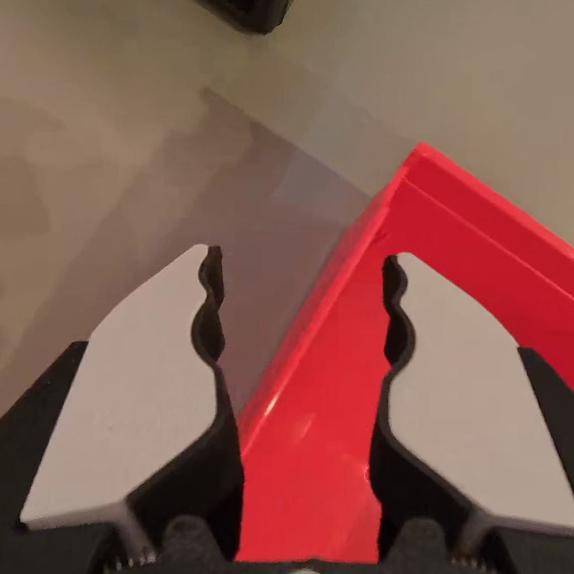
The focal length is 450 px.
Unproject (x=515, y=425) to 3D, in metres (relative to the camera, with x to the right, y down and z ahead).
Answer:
(0.038, 0.023, 0.073)

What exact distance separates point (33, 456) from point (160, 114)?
250 millimetres

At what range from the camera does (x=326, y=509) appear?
276 mm

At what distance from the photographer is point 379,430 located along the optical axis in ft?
0.240

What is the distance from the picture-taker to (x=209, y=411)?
0.250 ft

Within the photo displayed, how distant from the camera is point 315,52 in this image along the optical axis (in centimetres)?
30.5

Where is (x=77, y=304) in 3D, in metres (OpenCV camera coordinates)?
(-0.117, 0.009, 0.258)

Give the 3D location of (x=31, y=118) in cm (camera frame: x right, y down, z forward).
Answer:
(-14.3, -9.6, 26.1)

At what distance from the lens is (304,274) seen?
0.952ft

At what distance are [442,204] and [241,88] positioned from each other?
0.500 ft

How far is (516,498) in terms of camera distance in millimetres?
62

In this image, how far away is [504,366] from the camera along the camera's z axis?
84 mm

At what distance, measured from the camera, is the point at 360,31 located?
315mm

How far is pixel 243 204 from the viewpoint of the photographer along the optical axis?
0.936 feet
